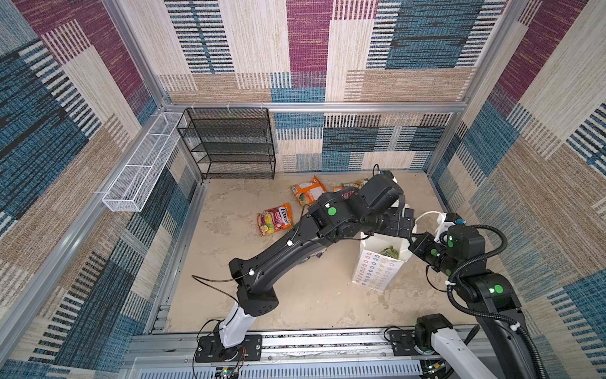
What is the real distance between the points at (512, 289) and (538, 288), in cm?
38.2
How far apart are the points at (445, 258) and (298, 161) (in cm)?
83.0
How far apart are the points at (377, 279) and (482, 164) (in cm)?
60.5
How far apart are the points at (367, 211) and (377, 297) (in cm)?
54.8
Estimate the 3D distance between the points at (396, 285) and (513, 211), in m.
0.450
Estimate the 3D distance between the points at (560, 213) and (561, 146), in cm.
17.5
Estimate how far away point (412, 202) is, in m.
1.141
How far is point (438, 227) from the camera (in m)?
0.629
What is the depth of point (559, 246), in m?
0.634
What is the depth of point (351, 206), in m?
0.465
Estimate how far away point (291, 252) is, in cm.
43.3
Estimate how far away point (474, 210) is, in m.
0.960
